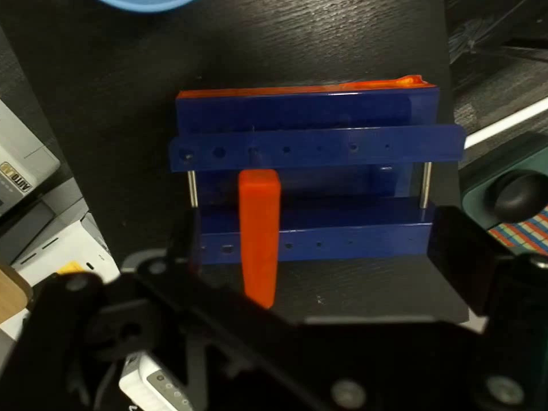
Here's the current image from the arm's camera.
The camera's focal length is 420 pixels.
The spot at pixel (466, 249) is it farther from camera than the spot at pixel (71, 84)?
nope
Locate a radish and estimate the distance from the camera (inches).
not found
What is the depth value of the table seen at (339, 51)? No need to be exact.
14in
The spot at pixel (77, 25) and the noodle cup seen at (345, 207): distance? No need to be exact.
no noodle cup in view
